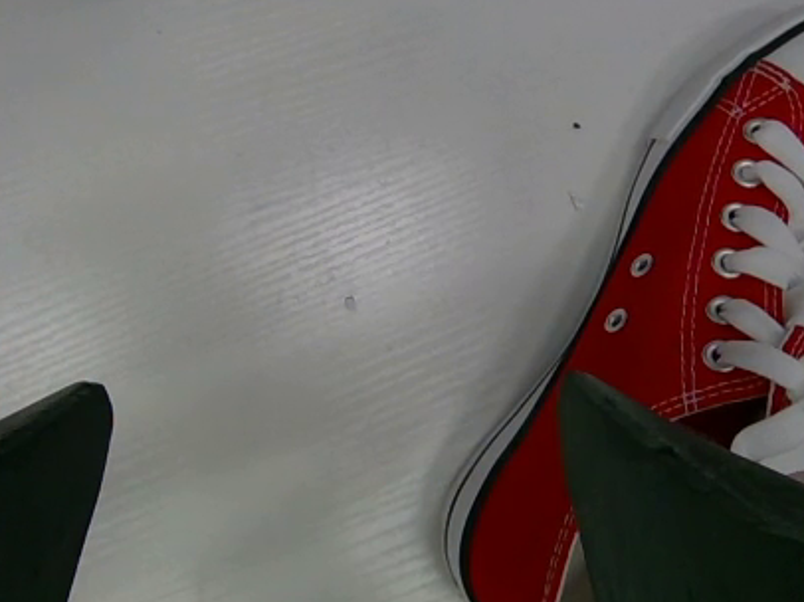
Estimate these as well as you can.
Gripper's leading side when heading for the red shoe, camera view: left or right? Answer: Right.
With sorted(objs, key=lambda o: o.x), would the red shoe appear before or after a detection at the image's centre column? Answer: After.
